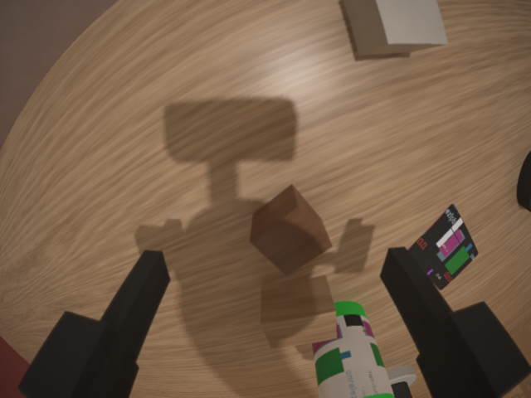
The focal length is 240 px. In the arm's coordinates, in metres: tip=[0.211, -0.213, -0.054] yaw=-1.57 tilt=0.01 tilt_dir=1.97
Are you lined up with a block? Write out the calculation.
Block: at (289, 231)
Going straight down, the gripper lands at: (276, 244)
Error right in the image ≈ 0.006 m
Error up in the image ≈ 0.008 m
Image right, in the arm's axes = (cos(yaw), sin(yaw)) = (cos(-1.57), sin(-1.57)) = (0.001, -1.000)
Image up, in the arm's axes = (-sin(yaw), cos(yaw)) = (1.000, 0.001)
Move = error right × image right + error up × image up = 0.006 × (0.001, -1.000) + 0.008 × (1.000, 0.001) = (0.008, -0.006) m
Target = tip + move = (0.211, -0.213) + (0.008, -0.006) = (0.219, -0.219) m
Length of the move = √(0.008² + (-0.006)²) = 0.010 m
Lined up (within 0.02 m)? 0.010 < 0.02, so yes
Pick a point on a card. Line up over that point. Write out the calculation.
Card: at (445, 248)
Going straight down, the gripper lands at: (276, 244)
Error right in the image ≈ 0.144 m
Error up in the image ≈ -0.032 m
Image right, in the arm's axes = (cos(yaw), sin(yaw)) = (cos(-1.57), sin(-1.57)) = (0.001, -1.000)
Image up, in the arm's axes = (-sin(yaw), cos(yaw)) = (1.000, 0.001)
Move = error right × image right + error up × image up = 0.144 × (0.001, -1.000) + (-0.032) × (1.000, 0.001) = (-0.032, -0.144) m
Target = tip + move = (0.211, -0.213) + (-0.032, -0.144) = (0.179, -0.357) m
Length of the move = √((-0.032)² + (-0.144)²) = 0.148 m
Already lined up (within 0.02 m)? 0.148 ≥ 0.02, so no
